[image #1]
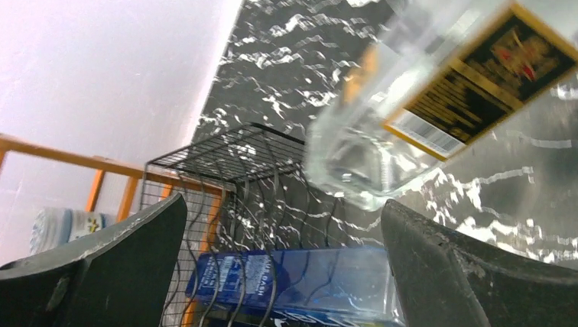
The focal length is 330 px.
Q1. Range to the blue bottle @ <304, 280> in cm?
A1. 30.0 cm.

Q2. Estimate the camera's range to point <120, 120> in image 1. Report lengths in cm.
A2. 59.0 cm.

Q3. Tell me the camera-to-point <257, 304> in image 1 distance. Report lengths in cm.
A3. 32.0 cm.

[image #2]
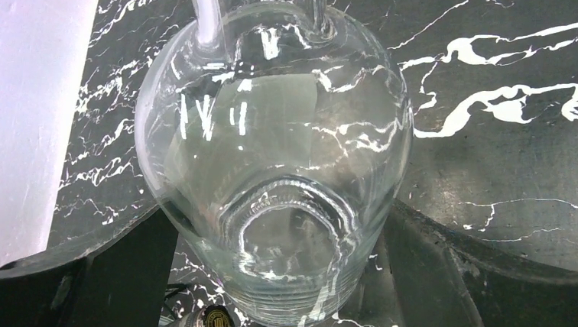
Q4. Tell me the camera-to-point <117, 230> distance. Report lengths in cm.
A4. 10.2 cm.

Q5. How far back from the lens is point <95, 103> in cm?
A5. 52.4 cm.

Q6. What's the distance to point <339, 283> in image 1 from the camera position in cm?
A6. 27.7 cm.

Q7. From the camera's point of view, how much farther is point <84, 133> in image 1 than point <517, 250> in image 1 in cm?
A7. 29.8 cm.

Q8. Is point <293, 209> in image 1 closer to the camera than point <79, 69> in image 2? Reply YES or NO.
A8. YES.

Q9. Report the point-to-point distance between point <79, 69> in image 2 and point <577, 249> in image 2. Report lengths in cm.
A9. 71.3 cm.

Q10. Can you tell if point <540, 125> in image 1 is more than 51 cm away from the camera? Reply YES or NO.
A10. NO.

